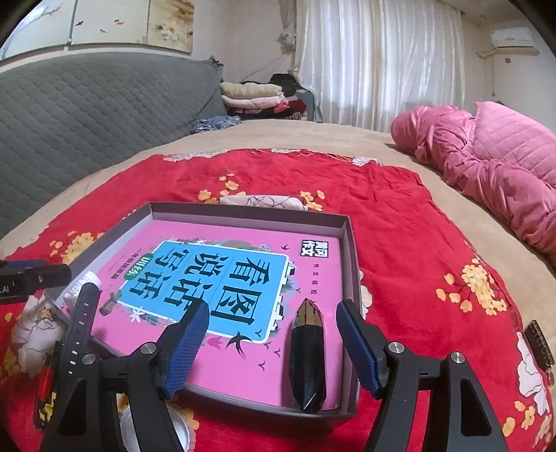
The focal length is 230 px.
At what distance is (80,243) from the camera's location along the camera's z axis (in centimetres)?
25.6

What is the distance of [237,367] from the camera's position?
0.435ft

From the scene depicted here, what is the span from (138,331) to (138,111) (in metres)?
1.072

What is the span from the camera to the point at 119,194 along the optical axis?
1.360ft

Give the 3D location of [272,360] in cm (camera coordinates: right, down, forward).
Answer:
(-0.4, 9.5, 13.9)

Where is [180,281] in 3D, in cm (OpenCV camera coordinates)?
(-9.9, 5.5, 20.7)

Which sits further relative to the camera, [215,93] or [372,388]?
[215,93]

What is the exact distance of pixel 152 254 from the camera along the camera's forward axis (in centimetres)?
24.6

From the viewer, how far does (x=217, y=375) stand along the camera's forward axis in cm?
12.6

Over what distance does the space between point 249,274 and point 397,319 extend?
150 millimetres

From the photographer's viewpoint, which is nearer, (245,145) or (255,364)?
(255,364)

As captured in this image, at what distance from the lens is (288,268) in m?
0.228

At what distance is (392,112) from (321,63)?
0.999 metres

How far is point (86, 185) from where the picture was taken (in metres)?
0.517

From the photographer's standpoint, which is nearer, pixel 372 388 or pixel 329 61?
pixel 372 388

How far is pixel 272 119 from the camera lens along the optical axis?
5.583 feet

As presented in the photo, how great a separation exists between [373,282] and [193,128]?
140.0 cm
